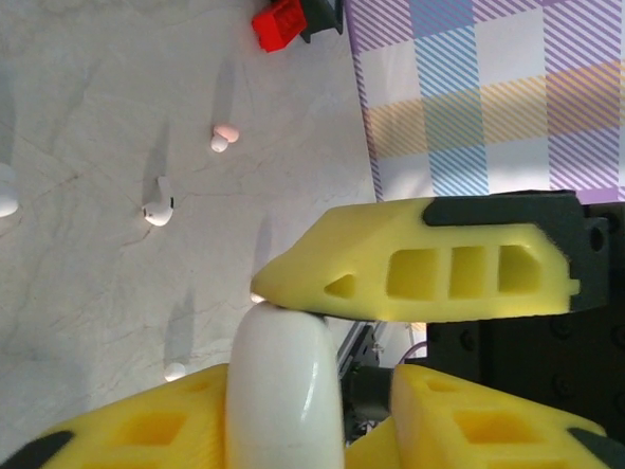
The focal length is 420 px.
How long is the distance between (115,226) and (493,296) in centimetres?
21.1

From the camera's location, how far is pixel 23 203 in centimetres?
19.0

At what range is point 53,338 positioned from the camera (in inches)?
7.86

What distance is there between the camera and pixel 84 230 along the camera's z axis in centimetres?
21.6

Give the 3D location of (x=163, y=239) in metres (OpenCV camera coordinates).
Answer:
(-0.095, 0.003, 0.265)

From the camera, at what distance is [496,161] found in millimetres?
649

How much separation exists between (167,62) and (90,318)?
16.9 cm

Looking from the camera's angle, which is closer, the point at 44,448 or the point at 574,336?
the point at 44,448

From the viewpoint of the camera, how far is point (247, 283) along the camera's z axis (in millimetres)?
343

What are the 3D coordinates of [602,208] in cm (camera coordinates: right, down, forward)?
(7.7, -0.7, 10.9)

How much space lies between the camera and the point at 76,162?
21.4 cm

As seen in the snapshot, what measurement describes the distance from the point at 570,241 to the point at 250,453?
0.252 feet

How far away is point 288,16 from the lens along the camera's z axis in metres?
0.382

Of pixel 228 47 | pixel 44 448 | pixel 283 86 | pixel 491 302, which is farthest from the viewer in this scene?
pixel 283 86

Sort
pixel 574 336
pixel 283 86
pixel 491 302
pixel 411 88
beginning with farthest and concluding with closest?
pixel 411 88 → pixel 283 86 → pixel 574 336 → pixel 491 302

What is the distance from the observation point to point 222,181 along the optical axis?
32.0cm

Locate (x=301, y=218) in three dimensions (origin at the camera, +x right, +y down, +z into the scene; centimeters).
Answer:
(-1.1, -1.7, 43.2)

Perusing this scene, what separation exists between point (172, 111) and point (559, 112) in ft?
1.831

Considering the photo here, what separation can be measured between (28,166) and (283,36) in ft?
0.834

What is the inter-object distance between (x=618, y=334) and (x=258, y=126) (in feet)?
1.047

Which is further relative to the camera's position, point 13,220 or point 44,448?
point 13,220

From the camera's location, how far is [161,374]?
25.8 cm
